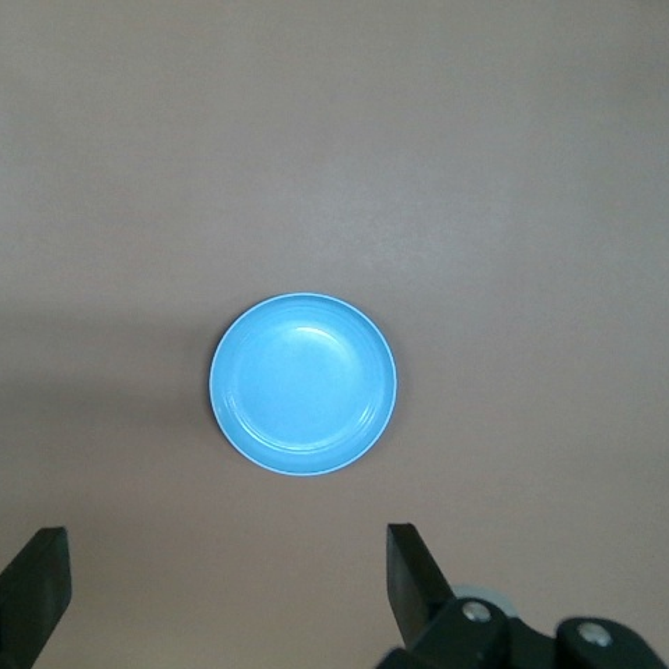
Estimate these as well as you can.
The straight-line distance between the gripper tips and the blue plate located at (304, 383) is 16.9in.
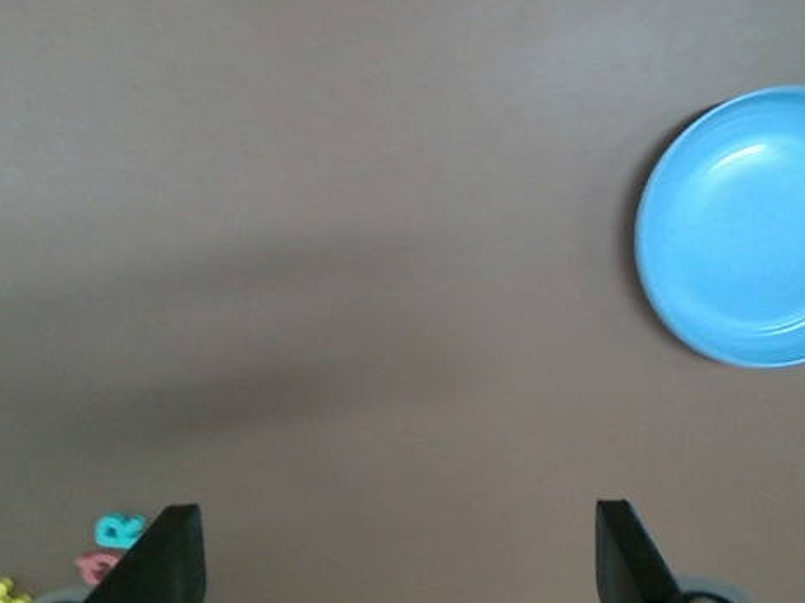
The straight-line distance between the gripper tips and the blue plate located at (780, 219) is 16.4in.
